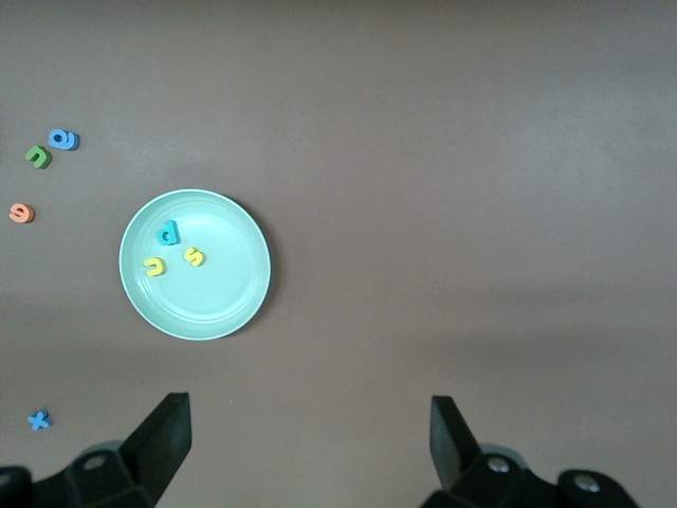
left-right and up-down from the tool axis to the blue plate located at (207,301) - 166 millimeters to the left, 46 millimeters down
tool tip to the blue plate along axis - 387 millimeters
